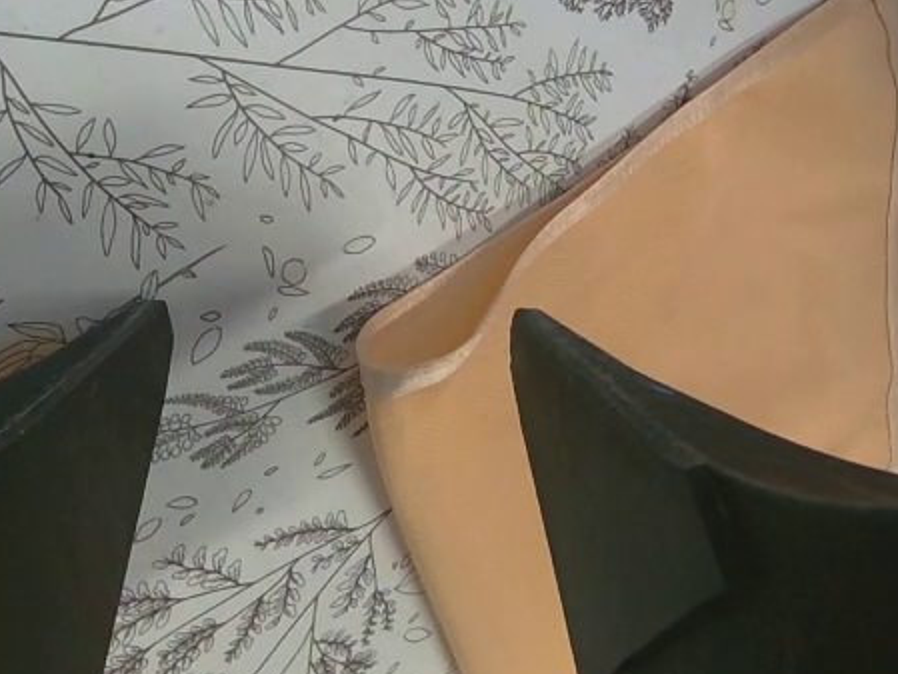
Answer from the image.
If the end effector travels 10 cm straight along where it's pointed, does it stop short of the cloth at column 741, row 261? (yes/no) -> no
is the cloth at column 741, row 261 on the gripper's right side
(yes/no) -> yes
